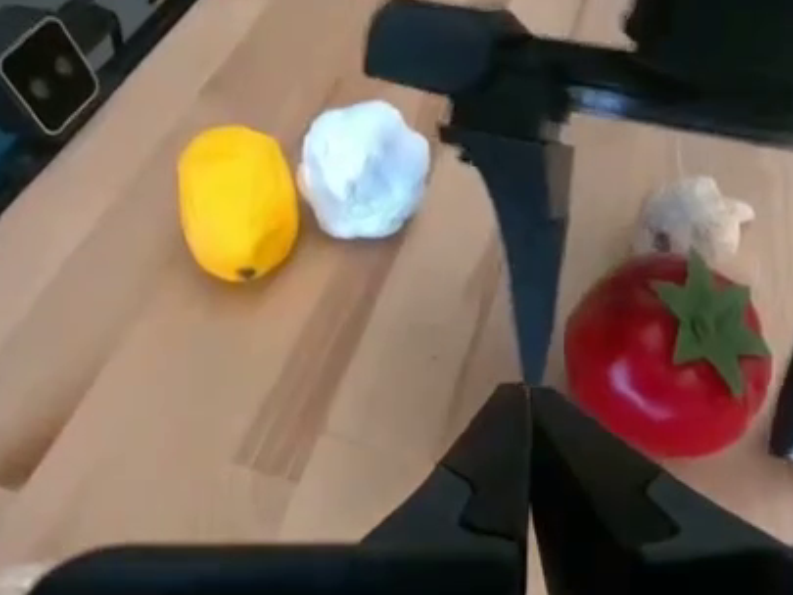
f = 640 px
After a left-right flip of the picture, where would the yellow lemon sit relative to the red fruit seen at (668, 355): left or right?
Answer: Right
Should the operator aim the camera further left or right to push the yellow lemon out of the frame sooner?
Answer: Right
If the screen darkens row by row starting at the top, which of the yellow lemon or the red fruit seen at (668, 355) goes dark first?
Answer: The yellow lemon
